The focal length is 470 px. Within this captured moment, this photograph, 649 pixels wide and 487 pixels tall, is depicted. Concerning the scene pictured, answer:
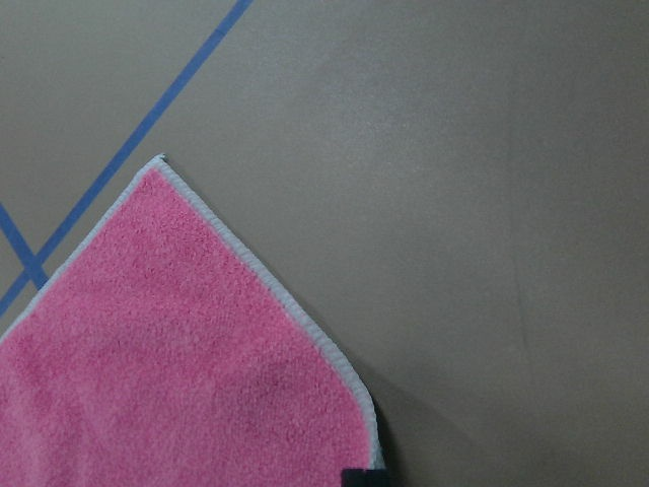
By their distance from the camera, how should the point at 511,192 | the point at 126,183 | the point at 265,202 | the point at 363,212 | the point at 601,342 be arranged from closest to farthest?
1. the point at 601,342
2. the point at 511,192
3. the point at 363,212
4. the point at 265,202
5. the point at 126,183

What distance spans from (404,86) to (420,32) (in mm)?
29

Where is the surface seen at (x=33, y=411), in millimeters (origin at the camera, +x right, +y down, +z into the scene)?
(-158, 92, 252)

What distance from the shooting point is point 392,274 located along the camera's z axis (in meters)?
0.200

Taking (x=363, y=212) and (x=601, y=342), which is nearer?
(x=601, y=342)

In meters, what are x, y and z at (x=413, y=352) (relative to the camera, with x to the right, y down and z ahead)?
(0.036, 0.045, 0.188)

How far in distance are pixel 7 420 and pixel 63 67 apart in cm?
23.9

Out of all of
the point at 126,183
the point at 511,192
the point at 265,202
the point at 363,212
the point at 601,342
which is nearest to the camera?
the point at 601,342

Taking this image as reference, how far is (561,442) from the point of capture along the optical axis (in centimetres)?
16.1

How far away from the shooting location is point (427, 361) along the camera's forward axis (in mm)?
186

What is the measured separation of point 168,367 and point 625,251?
200 mm

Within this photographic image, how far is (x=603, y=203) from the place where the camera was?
17.6cm

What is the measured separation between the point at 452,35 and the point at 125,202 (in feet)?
0.650

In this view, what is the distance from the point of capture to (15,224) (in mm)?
311

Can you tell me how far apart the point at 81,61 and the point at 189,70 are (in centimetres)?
10.4

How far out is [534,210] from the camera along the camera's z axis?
18.5 centimetres

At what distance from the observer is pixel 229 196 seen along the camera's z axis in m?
0.246

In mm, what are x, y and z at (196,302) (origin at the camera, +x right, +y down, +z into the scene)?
(-63, 30, 231)

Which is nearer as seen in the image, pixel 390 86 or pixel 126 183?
pixel 390 86

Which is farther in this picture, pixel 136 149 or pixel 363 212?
pixel 136 149

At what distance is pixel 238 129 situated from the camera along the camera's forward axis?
0.840ft

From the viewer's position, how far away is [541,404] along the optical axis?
0.547 ft
